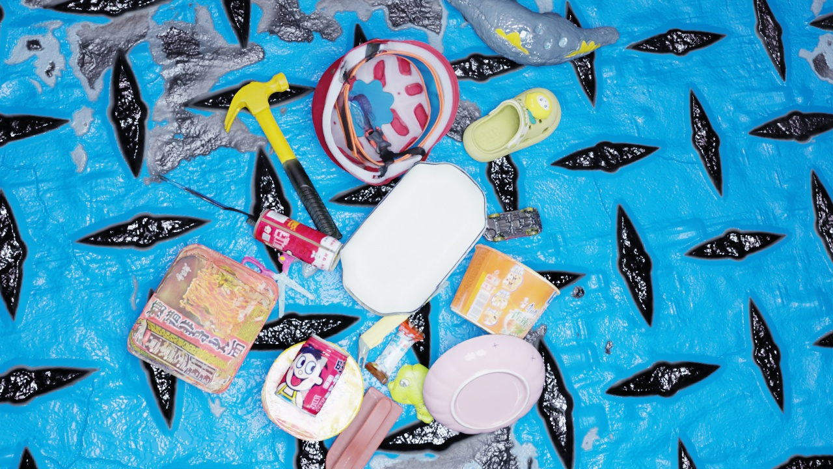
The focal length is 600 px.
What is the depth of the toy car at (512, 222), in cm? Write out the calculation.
Endpoints: (484, 233), (541, 222)
True span ≈ 9.9 cm
Span in the image = √((541 − 484)² + (233 − 222)²) = 58 px
Depth = focal length × true span / span in the image = 600 × 9.9 / 58 = 102.4 cm
